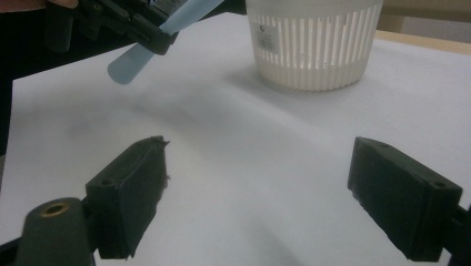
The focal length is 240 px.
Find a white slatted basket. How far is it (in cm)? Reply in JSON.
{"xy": [312, 34], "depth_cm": 24.1}
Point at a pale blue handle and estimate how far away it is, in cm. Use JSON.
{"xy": [183, 17], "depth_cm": 21.1}
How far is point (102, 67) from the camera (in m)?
0.430
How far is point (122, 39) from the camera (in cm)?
55.8
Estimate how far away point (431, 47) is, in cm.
35.9
